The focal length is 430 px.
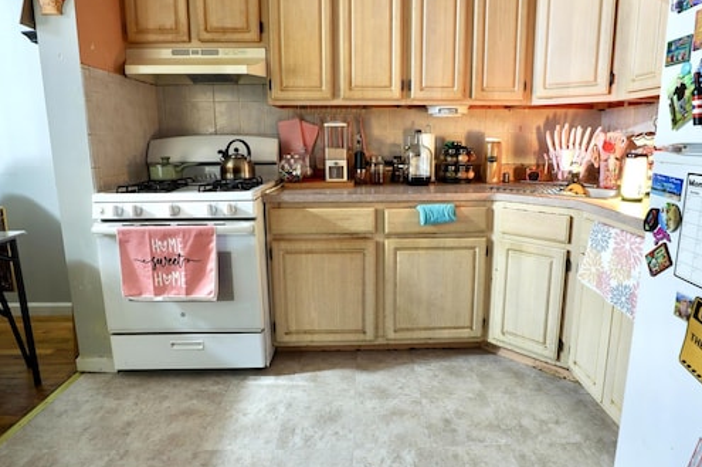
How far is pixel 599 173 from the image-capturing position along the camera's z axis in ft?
7.64

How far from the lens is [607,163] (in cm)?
216

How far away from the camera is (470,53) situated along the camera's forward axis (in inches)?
92.5

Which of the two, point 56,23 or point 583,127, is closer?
point 56,23

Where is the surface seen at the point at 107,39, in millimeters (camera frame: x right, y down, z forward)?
(-1241, -996, 2231)

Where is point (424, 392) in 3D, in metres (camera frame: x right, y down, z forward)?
(0.36, 0.76, 2.06)

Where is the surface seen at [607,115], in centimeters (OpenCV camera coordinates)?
(162, -74, 259)

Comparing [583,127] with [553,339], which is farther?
[583,127]

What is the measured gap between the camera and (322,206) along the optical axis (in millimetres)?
2229

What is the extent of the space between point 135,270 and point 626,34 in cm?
262

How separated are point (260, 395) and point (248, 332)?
31cm

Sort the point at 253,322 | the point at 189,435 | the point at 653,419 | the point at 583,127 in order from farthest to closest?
the point at 583,127
the point at 253,322
the point at 189,435
the point at 653,419

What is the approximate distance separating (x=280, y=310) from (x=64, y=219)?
3.77ft

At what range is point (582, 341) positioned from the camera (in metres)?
1.91

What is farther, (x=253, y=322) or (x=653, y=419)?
(x=253, y=322)

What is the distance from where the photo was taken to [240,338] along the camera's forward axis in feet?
7.30

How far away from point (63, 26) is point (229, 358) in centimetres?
175

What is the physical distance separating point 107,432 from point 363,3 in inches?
93.5

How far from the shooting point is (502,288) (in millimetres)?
2261

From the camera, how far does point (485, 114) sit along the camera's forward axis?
271 centimetres

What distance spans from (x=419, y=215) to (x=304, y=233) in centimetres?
61

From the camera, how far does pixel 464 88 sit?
239 centimetres

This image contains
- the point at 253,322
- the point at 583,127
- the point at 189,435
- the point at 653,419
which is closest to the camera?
the point at 653,419
